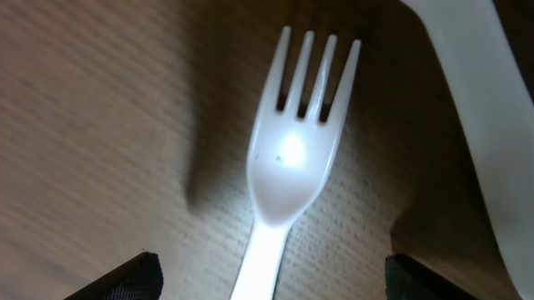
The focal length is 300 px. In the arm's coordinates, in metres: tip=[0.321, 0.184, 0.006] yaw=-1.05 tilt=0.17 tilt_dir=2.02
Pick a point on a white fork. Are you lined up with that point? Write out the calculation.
White fork: pixel (288, 156)
Going straight down, the gripper lands at: (273, 238)
Gap right in the image ~ 0.004 m
Gap up in the image ~ 0.033 m
Image right, in the arm's axes = (cos(yaw), sin(yaw)) = (cos(-1.05), sin(-1.05)) = (0.498, -0.867)
Image up, in the arm's axes = (-sin(yaw), cos(yaw)) = (0.867, 0.498)
Move = gap right * image right + gap up * image up = 0.004 * (0.498, -0.867) + 0.033 * (0.867, 0.498) = (0.031, 0.013) m
New position = tip + move = (0.321, 0.184) + (0.031, 0.013) = (0.352, 0.197) m
Length of the move = sqrt(0.031**2 + 0.013**2) = 0.034 m
Lined up (within 0.02 m)? 0.034 >= 0.02, so no
